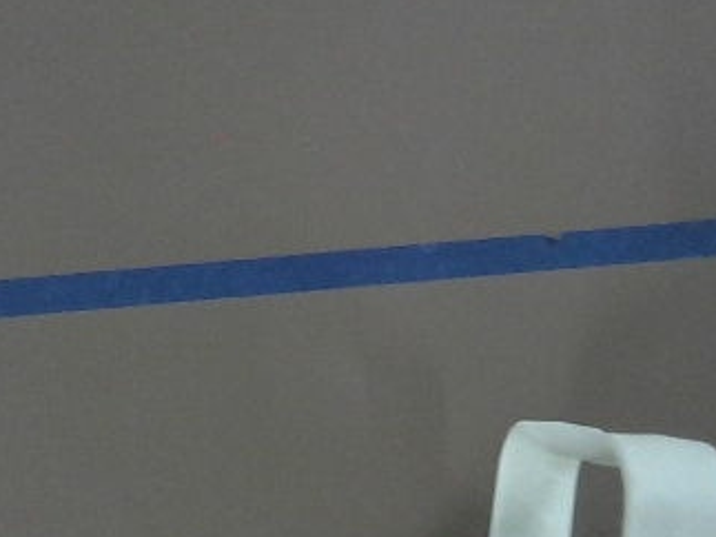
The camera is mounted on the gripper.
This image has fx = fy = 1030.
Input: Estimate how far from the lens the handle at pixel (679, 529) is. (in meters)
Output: About 0.16 meters.
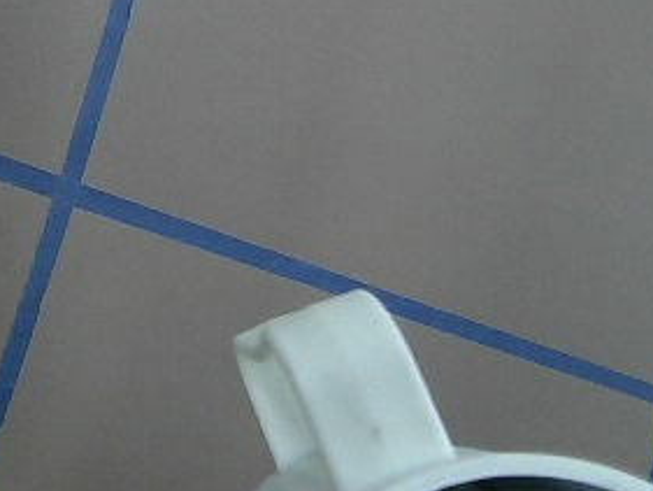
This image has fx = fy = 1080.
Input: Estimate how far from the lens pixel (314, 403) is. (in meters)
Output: About 0.18 meters.
